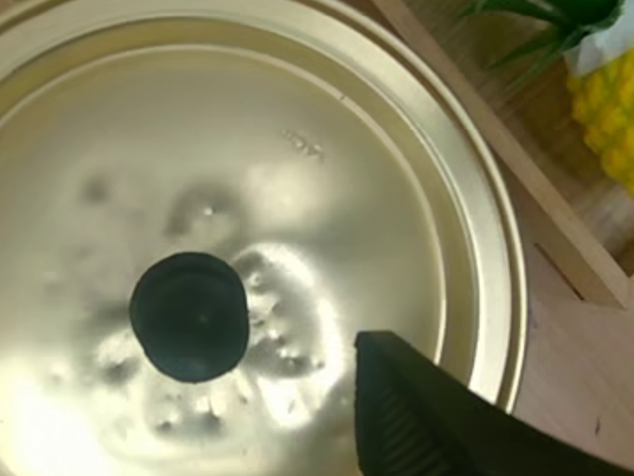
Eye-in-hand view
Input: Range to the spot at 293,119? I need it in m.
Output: roughly 0.177 meters
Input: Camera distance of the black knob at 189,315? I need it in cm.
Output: roughly 14.4 centimeters
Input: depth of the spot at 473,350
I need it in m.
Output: roughly 0.188 meters
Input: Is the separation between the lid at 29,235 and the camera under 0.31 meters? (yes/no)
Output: yes
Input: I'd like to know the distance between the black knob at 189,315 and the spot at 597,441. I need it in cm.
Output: roughly 19.9 centimeters
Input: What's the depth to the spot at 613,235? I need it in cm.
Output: roughly 26.7 centimeters
